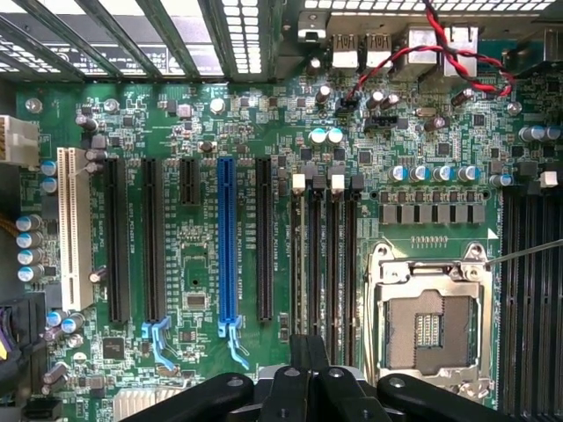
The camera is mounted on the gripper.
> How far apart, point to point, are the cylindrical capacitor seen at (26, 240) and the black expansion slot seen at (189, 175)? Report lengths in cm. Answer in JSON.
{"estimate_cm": 9.4}
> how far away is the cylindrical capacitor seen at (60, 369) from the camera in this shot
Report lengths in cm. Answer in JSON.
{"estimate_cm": 19.3}
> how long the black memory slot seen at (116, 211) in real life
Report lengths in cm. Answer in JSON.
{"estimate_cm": 9.0}
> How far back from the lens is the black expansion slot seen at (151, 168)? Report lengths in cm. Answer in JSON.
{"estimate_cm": 18.8}
